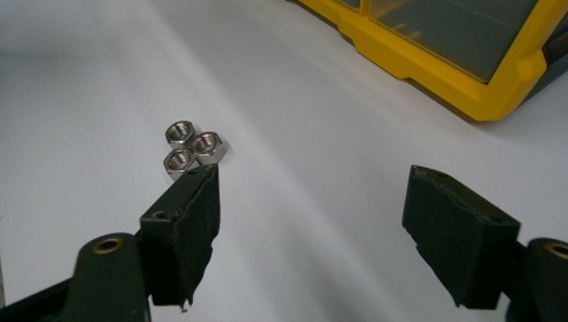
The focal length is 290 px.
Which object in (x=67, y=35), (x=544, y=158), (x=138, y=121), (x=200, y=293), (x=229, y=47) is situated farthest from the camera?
(x=67, y=35)

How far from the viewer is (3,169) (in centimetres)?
22.7

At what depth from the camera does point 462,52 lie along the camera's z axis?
19.2 cm

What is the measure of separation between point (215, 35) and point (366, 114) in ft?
0.61

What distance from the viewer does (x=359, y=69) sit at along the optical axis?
0.25 metres

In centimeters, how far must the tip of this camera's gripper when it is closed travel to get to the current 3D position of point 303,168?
8.7

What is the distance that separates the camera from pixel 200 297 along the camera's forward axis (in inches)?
6.29

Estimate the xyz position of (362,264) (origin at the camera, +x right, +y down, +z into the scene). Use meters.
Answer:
(0.043, 0.057, 0.159)

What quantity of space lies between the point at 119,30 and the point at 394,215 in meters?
0.35

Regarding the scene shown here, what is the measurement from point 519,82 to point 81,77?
36.0cm

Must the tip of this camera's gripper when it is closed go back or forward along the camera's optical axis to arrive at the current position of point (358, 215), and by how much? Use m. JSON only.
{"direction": "forward", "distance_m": 0.063}

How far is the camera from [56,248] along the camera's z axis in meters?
0.19

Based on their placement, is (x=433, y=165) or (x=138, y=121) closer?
(x=433, y=165)

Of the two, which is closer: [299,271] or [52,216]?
[299,271]

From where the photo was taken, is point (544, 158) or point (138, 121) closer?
point (544, 158)

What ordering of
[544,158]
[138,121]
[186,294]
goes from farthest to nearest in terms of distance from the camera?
[138,121] > [544,158] > [186,294]

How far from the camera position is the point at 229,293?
15.9 centimetres

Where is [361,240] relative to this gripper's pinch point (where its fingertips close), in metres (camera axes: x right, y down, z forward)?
(0.035, 0.039, 0.054)

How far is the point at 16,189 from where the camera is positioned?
0.706 ft

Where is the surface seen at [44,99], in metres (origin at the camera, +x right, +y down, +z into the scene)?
(-0.227, -0.058, 0.274)

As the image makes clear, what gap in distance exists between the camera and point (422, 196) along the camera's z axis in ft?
0.30

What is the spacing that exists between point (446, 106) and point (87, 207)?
10.53 inches

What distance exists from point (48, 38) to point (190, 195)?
39.1cm

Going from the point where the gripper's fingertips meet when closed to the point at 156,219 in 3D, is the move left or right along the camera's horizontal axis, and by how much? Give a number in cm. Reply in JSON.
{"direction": "left", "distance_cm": 3.8}

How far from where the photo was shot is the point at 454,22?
7.31 inches

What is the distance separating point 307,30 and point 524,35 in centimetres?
18.5

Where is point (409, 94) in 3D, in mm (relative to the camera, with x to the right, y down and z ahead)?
(97, -52, 226)
